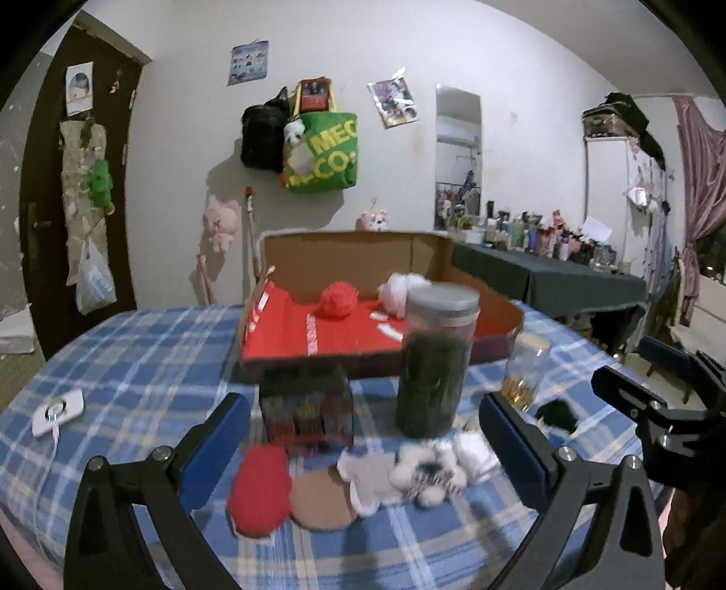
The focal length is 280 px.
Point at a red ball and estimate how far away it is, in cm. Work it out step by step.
Position in the image: (338, 300)
Edges: (319, 298), (358, 301)
Size in the image = √((358 - 319)² + (301 - 298)²) = 39 px
Real size ≈ 6.8 cm
Distance from the camera = focal length × real size / size in the image = 280 × 6.8 / 39 = 48.8 cm
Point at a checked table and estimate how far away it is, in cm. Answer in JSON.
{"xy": [136, 363], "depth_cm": 29.6}
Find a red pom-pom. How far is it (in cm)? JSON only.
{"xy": [259, 493], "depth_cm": 14.0}
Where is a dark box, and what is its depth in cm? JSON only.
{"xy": [306, 409], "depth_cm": 19.0}
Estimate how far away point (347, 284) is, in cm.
49.3
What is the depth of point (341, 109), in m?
1.115
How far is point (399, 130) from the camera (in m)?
1.197
